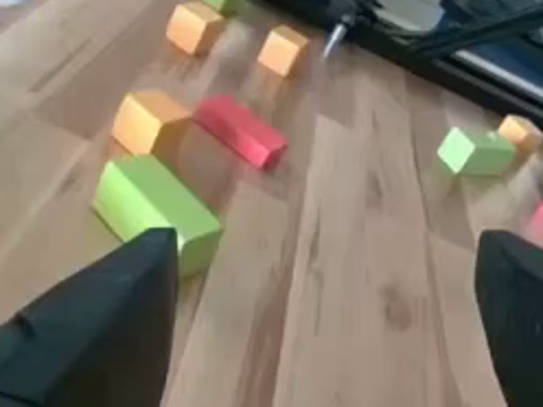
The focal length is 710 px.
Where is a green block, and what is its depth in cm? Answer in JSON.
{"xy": [143, 202], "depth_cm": 33.5}
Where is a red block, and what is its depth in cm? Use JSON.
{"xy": [235, 125], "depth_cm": 46.6}
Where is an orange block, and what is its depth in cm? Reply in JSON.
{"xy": [195, 25], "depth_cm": 54.7}
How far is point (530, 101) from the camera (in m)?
0.808
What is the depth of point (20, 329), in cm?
7.2
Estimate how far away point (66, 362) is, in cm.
6.5
